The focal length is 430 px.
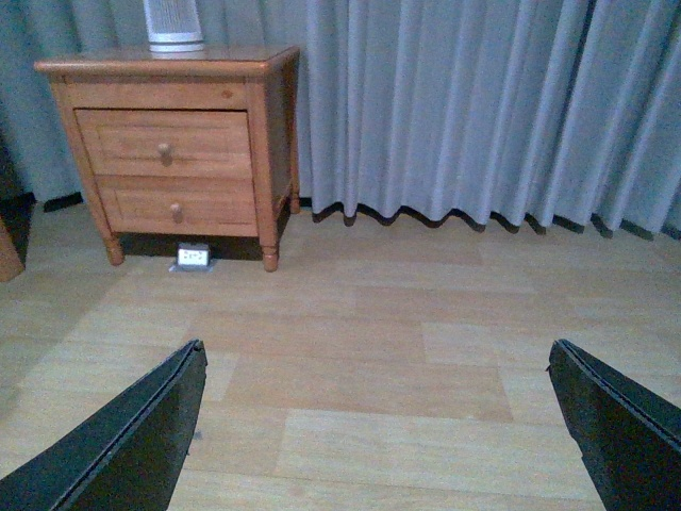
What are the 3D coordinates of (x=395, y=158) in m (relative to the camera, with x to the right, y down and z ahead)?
(0.155, -0.291, 1.205)

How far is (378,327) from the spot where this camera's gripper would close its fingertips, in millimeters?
838

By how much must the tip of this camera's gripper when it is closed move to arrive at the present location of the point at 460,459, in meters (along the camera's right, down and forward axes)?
(0.178, 0.287, 0.556)

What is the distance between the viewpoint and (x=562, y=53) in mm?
1011

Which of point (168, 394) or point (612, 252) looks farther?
point (612, 252)

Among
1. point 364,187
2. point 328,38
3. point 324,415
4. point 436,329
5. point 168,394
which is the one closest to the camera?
point 168,394

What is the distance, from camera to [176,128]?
34.90 inches

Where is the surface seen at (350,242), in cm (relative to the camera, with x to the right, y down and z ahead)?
(2.9, -5.3, 123.6)

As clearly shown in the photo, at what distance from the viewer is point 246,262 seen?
114.6cm

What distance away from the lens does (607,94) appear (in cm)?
107.1

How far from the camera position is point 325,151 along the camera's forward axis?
4.053ft

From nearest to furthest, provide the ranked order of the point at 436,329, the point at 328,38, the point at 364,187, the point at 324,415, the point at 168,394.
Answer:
1. the point at 168,394
2. the point at 324,415
3. the point at 436,329
4. the point at 328,38
5. the point at 364,187

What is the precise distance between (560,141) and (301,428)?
0.986m

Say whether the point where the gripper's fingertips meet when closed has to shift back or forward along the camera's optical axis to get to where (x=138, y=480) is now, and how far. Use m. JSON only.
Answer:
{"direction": "back", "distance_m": 0.027}

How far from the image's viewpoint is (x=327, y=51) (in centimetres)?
109.0

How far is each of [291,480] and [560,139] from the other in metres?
1.058

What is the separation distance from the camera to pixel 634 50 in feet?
3.284

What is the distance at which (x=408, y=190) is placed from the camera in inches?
51.03

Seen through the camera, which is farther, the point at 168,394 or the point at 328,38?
the point at 328,38

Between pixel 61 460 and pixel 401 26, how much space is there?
1.139 meters

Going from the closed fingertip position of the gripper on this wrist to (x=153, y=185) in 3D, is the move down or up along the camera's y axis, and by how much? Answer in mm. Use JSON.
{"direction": "up", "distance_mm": 192}

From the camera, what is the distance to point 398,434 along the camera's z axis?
0.694 metres

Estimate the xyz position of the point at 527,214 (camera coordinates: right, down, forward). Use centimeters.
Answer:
(60.0, -14.8, 135.9)

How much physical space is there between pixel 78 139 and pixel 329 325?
676mm

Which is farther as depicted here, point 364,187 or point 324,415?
point 364,187

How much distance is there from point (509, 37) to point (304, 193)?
69.7 centimetres

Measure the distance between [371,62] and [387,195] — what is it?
36.8cm
